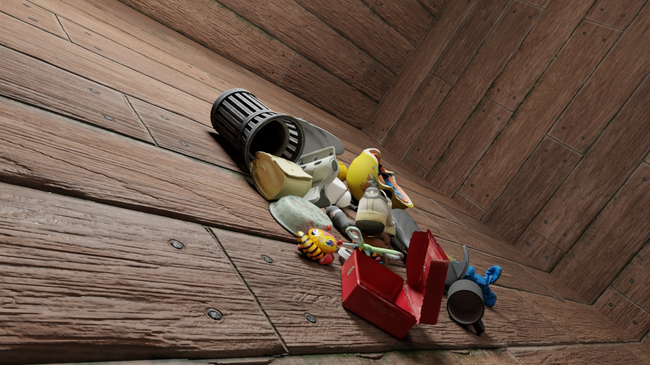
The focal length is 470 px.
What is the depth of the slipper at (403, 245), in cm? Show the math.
Edges: (391, 213), (456, 279)
Real size across the view: about 24.1 cm
Apparent size = sqrt((456 - 391)^2 + (279 - 213)^2) = 93 px
Distance = focal length * real size / apparent size = 470 * 24.1 / 93 = 121.8 cm
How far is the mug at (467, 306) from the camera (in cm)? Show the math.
Edges: (456, 280), (479, 334)
Real size across the view: about 13.0 cm
Apparent size = sqrt((479 - 456)^2 + (334 - 280)^2) = 59 px
Distance = focal length * real size / apparent size = 470 * 13.0 / 59 = 103.6 cm
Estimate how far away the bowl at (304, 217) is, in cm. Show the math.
Edges: (272, 216), (326, 213)
Real size across the view: about 11.3 cm
Apparent size = sqrt((326 - 272)^2 + (216 - 213)^2) = 54 px
Distance = focal length * real size / apparent size = 470 * 11.3 / 54 = 98.4 cm
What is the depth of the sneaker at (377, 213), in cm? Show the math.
Edges: (373, 186), (373, 234)
Real size across the view: about 11.6 cm
Apparent size = 234 - 186 = 48 px
Distance = focal length * real size / apparent size = 470 * 11.6 / 48 = 113.6 cm
